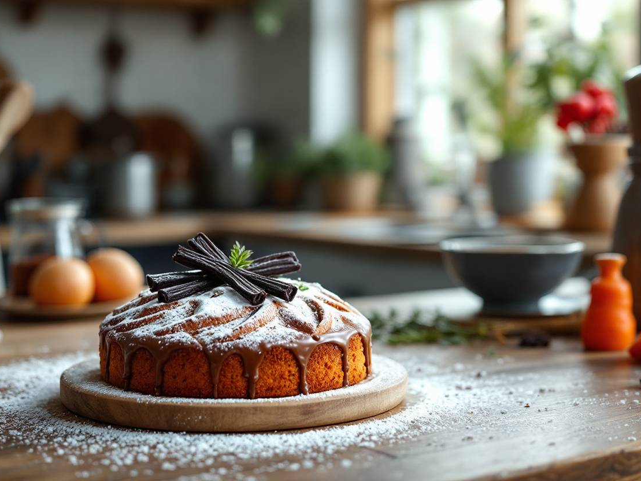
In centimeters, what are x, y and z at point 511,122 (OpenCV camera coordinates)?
(74, -46, 315)

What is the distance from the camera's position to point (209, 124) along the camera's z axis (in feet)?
14.4

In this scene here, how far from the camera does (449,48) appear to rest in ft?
12.9

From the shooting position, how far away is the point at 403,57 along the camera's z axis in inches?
164

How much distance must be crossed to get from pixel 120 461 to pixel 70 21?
3.77 m

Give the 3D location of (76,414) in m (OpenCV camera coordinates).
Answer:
(-0.24, 0.17, 0.80)

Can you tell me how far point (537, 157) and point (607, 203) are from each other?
2.13 ft

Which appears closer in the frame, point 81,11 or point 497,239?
point 497,239

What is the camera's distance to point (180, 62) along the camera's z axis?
14.1ft

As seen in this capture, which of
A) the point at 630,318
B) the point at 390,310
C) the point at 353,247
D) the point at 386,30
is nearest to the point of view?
the point at 630,318

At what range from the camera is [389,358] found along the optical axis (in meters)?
1.03

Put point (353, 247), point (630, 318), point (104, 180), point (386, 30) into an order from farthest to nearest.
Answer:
point (386, 30) → point (104, 180) → point (353, 247) → point (630, 318)

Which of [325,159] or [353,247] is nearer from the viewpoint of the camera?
[353,247]

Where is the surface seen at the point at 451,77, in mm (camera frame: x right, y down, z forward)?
(638, -797, 3968)

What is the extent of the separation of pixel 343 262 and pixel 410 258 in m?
0.35

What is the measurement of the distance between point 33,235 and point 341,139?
247 centimetres

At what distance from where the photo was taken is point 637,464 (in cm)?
67

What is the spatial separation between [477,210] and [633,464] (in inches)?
98.4

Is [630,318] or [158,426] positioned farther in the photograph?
[630,318]

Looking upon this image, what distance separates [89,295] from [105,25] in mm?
3039

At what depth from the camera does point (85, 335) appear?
1248 millimetres

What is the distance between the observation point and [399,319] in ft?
4.48

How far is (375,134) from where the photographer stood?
13.7 feet
